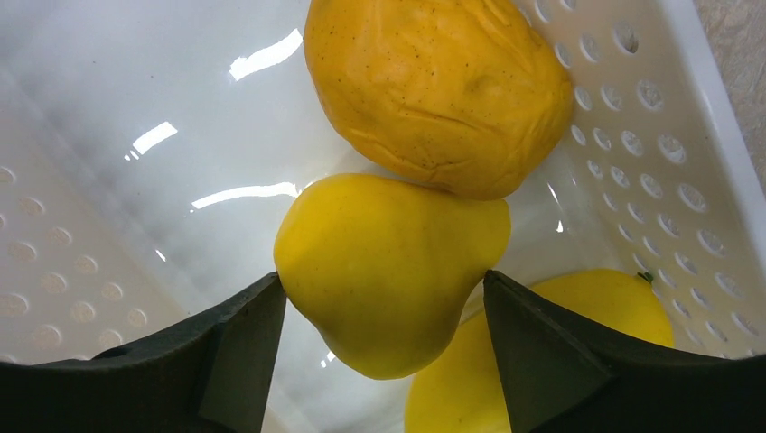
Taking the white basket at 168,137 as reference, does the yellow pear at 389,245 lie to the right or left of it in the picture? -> Right
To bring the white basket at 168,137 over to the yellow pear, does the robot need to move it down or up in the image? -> Down
